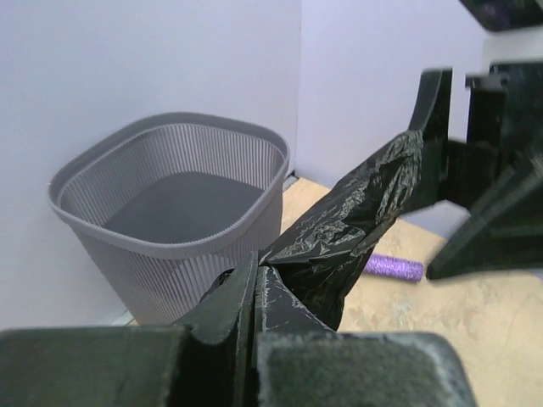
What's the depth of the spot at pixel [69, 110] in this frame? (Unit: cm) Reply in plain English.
The estimated depth of the spot at pixel [69, 110] from the camera is 39.9 cm.

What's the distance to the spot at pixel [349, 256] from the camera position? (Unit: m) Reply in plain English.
Along the camera's viewing axis, the spot at pixel [349, 256] is 0.139 m out.

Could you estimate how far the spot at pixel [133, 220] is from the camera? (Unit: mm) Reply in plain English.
The spot at pixel [133, 220] is at a depth of 504 mm.

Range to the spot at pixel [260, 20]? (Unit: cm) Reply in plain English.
The spot at pixel [260, 20] lies at roughly 59.3 cm from the camera.

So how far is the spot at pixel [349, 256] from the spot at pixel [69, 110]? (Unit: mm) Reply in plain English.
The straight-line distance between the spot at pixel [349, 256] and the spot at pixel [69, 110] is 408 mm.

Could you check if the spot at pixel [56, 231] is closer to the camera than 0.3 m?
nope

